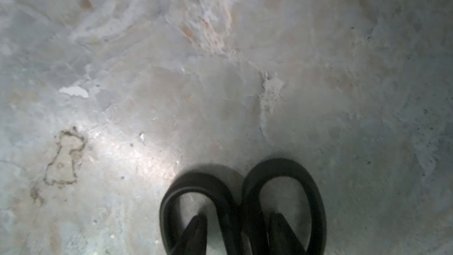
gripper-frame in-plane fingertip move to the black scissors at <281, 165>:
Right: 0.020m, up: 0.028m.
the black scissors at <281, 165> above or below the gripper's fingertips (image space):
Above.
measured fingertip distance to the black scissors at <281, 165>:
0.035m.
